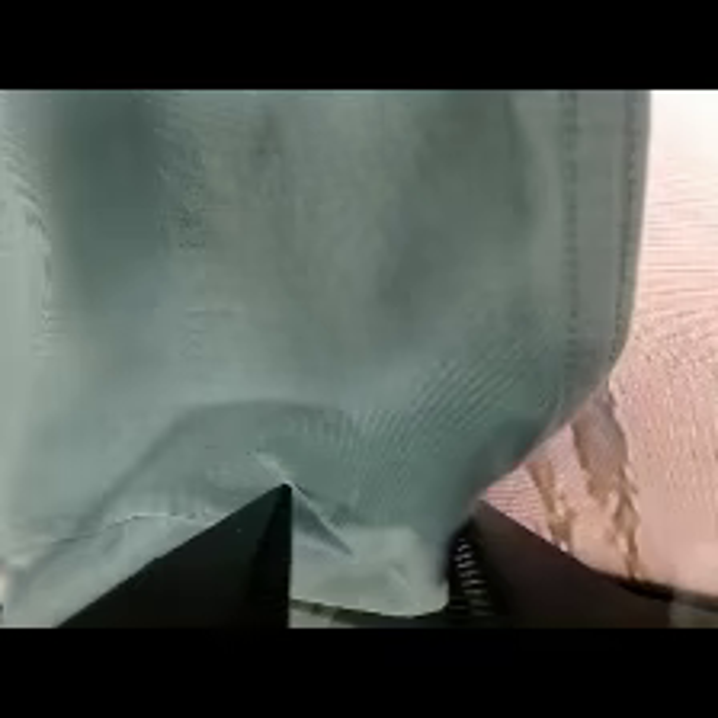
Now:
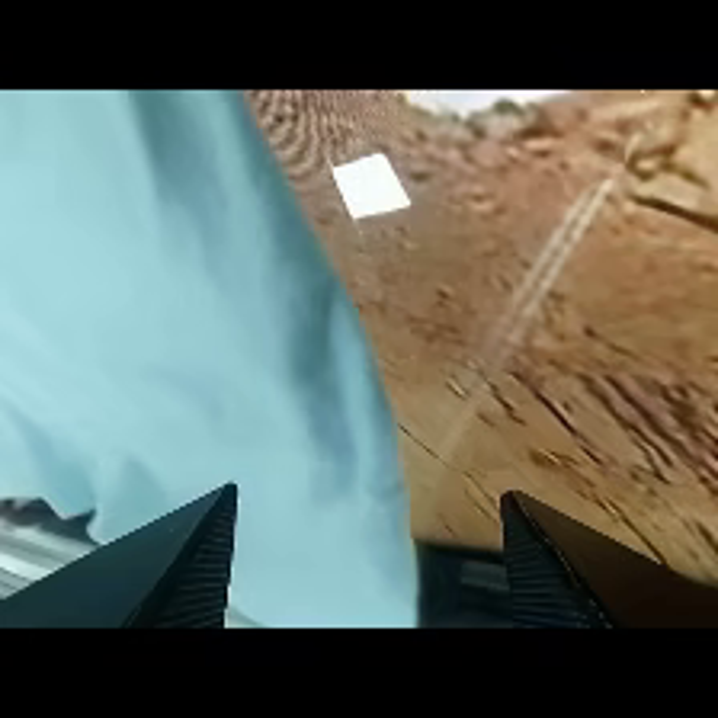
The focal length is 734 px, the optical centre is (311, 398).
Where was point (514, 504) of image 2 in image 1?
on the gripper
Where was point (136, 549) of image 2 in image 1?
on the gripper
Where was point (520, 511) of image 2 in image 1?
on the gripper
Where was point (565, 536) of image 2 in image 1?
on the gripper
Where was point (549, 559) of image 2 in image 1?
on the gripper
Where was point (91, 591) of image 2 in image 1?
on the gripper
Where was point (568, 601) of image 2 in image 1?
on the gripper
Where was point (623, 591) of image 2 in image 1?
on the gripper
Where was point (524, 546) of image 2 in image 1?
on the gripper
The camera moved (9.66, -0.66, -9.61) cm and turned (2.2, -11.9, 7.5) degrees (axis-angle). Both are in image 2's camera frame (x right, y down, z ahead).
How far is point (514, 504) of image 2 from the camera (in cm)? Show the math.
In image 1: it moves with the camera, so can't triangulate
Estimated depth ≈ 15.6 cm
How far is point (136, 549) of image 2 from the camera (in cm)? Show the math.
In image 1: it moves with the camera, so can't triangulate
Estimated depth ≈ 12.5 cm
